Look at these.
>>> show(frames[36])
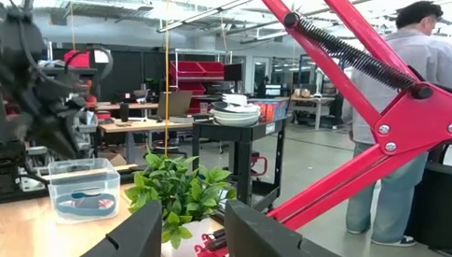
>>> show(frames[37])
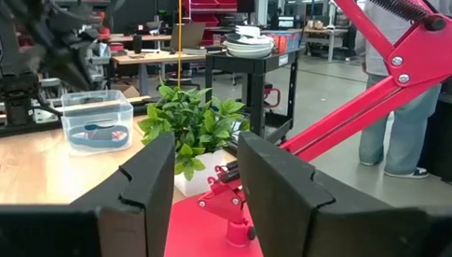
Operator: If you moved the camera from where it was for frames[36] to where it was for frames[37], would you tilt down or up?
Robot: down
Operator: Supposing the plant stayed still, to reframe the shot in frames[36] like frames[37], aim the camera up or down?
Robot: down
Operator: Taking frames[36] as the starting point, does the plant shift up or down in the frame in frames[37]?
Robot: up
